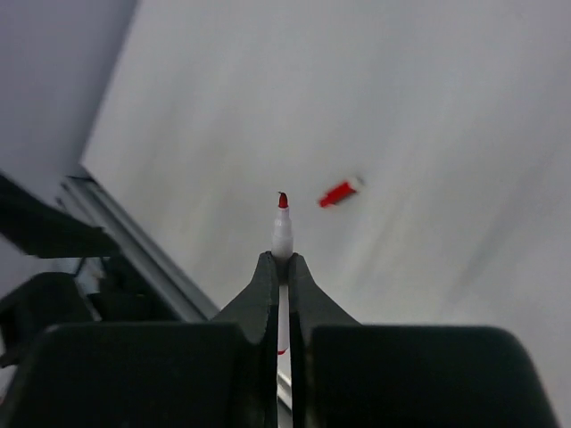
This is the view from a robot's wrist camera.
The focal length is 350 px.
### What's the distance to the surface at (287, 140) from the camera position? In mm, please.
Estimated at 351 mm.

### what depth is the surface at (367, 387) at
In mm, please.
30 mm.

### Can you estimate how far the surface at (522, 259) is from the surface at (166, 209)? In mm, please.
It comes to 383 mm.

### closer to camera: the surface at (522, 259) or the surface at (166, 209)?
Going with the surface at (522, 259).

